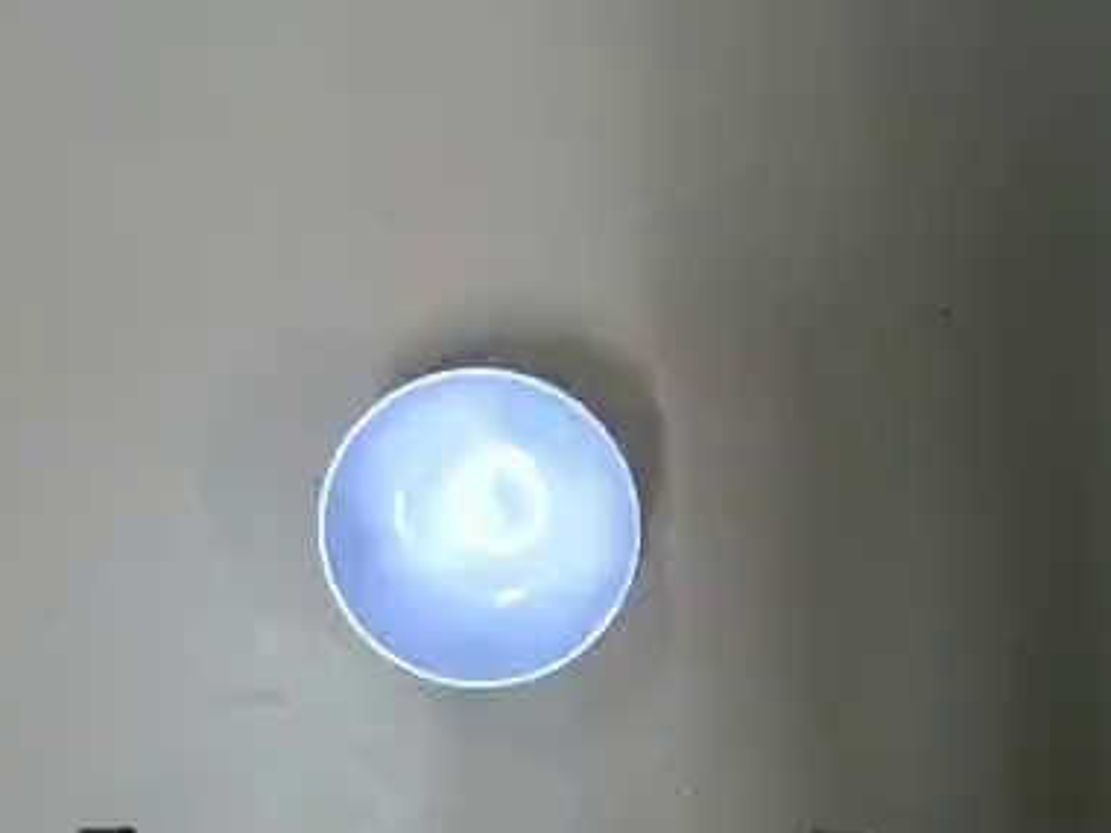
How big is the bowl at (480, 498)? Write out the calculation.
Actual span: about 13.8 cm
Edge pixels: (320, 527), (638, 527)
Span in pixels = 638 - 320 = 318 px
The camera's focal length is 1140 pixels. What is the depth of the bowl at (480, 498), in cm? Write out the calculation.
Distance = focal length * actual span / span in pixels = 1140 * 13.8 / 318 = 49.5 cm
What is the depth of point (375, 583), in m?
0.514
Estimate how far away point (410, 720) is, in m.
0.542
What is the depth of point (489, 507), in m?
0.521
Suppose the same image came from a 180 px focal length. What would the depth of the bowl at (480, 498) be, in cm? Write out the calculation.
Distance = focal length * actual span / span in pixels = 180 * 13.8 / 318 = 7.8 cm
